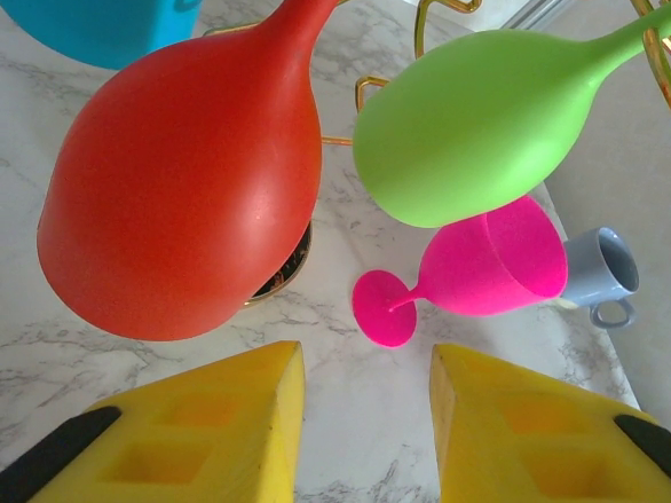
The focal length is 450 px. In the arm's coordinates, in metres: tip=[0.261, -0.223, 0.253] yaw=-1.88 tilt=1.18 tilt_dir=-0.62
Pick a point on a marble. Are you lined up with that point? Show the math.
Marble: at (366, 411)
Where the gripper would land if lowered straight down: (127, 450)
Error right in the picture ≈ 0.173 m
Error up in the picture ≈ 0.041 m
Picture right, in the arm's axes = (cos(yaw), sin(yaw)) = (cos(-1.88), sin(-1.88)) = (-0.304, -0.953)
Picture up, in the arm's axes = (-sin(yaw), cos(yaw)) = (0.953, -0.304)
Move = error right * picture right + error up * picture up = 0.173 * (-0.304, -0.953) + 0.041 * (0.953, -0.304) = (-0.014, -0.177) m
New position = tip + move = (0.261, -0.223) + (-0.014, -0.177) = (0.247, -0.400) m
Distance to move = sqrt((-0.014)^2 + (-0.177)^2) = 0.178 m
Lined up (within 0.02 m)? 0.178 >= 0.02, so no
